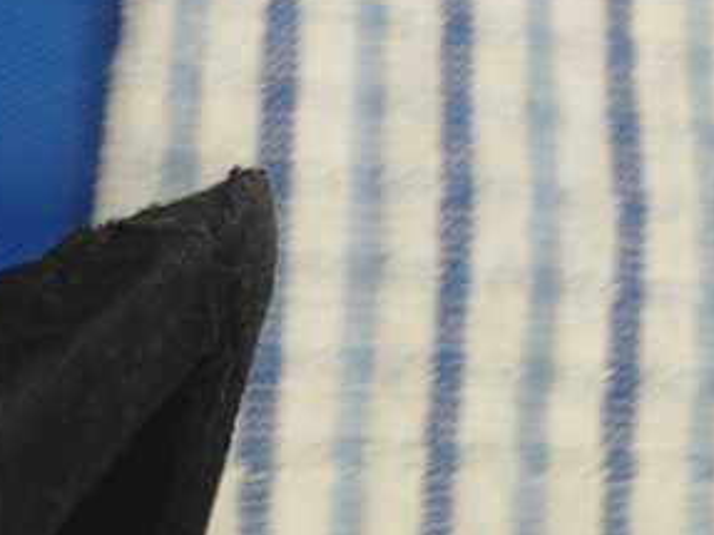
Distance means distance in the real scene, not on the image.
Query: How far is the point at (603, 479) from the point at (167, 98)? Answer in a sentence.
Result: That's roughly 8.9 centimetres.
Query: Find the distance between the towel near (531, 65) and the camera. Tell me briefly. Not visible? Then just say "missing".
Result: Close to 25.0 centimetres.
Query: The point at (361, 197) — depth? Tell me briefly.
Result: Depth: 24.2 centimetres.
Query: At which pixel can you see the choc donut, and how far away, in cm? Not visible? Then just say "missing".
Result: missing
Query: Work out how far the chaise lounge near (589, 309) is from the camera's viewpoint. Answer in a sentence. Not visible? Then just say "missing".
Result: missing
